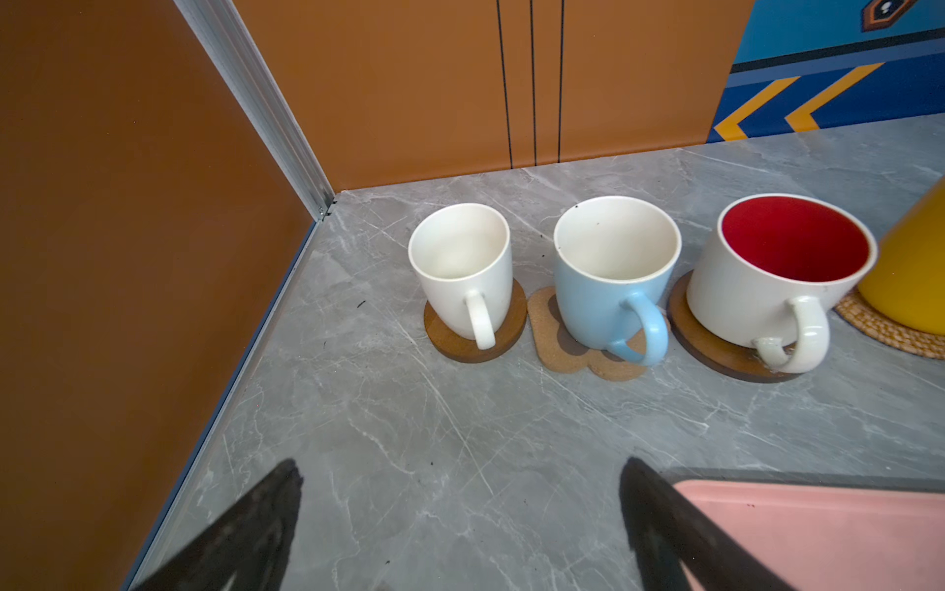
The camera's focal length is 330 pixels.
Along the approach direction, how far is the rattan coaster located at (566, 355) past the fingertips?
around 7.1 inches
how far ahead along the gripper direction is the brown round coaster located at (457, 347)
around 8.0 inches
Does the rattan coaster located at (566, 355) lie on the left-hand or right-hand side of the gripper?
right
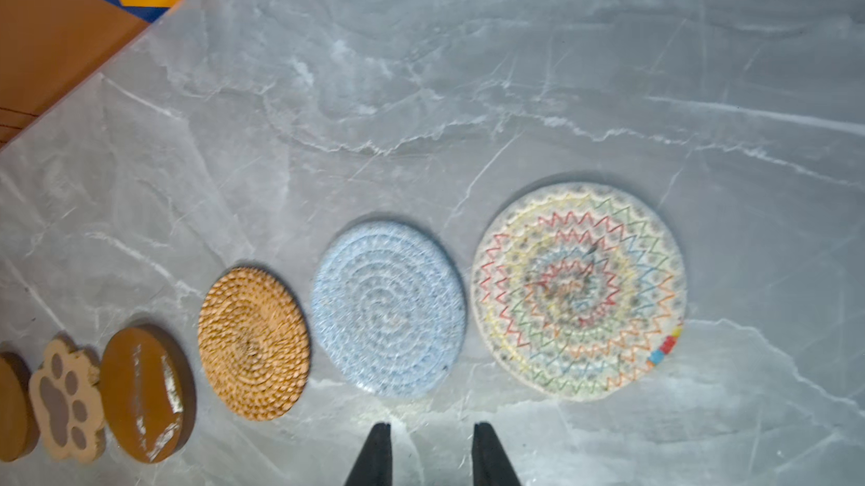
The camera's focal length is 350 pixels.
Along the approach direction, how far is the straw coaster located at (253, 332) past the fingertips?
around 5.6 inches
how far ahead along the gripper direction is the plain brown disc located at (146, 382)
around 6.0 inches
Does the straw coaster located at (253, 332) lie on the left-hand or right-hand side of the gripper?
left
